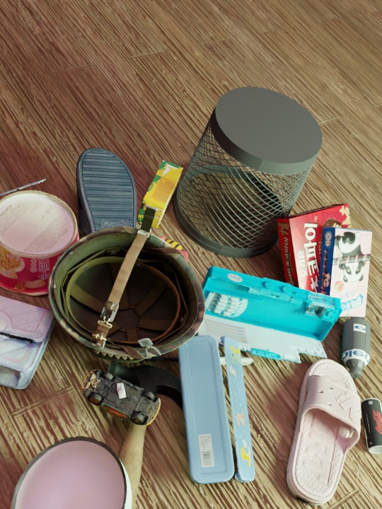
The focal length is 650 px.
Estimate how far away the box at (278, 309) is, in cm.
104.4
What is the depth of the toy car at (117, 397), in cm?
90.0
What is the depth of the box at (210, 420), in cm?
92.9
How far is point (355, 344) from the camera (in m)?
1.067
